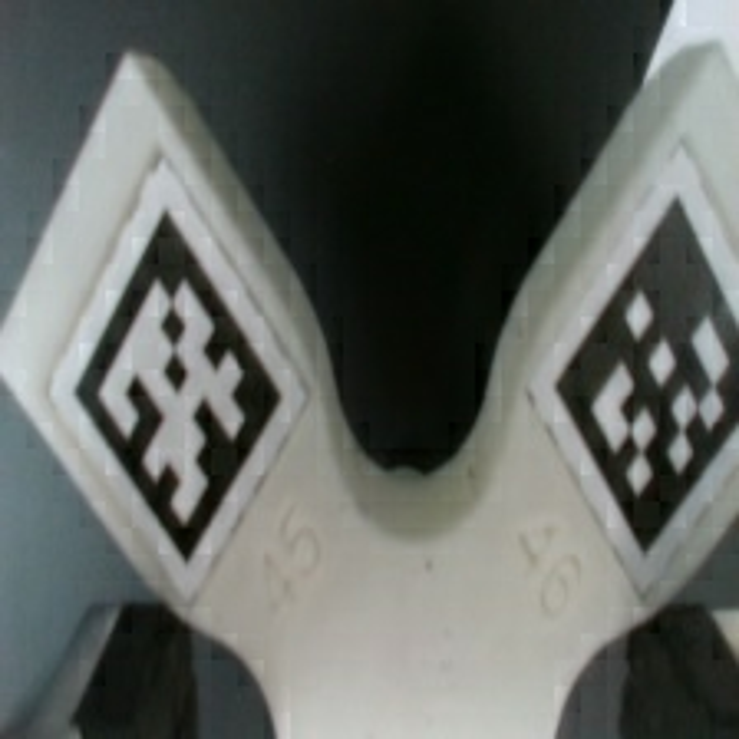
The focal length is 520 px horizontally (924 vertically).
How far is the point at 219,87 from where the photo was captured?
3.99 inches

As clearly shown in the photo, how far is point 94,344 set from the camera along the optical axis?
7.1 cm

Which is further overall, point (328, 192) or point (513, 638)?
point (328, 192)

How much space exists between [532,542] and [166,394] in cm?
5.2

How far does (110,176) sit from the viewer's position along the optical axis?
0.222 feet

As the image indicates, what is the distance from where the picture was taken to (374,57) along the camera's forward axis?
100 millimetres

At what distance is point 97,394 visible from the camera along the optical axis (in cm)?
7.2

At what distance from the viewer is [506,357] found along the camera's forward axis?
0.220 ft

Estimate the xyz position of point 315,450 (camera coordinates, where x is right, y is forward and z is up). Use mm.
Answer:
(-8, 71, -7)

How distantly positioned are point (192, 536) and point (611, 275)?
6.0 cm

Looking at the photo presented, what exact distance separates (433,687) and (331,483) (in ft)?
0.075

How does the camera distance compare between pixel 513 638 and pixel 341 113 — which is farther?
pixel 341 113

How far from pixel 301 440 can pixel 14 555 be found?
87 mm

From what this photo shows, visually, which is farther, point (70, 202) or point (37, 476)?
point (37, 476)

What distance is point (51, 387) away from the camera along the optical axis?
0.072 meters

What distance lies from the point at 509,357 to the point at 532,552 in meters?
0.017

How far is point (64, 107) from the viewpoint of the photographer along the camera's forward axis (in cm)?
10.3

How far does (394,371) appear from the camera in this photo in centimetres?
10.9

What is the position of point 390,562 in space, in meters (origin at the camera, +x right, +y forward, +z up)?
(0.002, 0.074, -0.016)

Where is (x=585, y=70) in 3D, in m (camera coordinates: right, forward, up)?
(0.040, 0.099, 0.031)
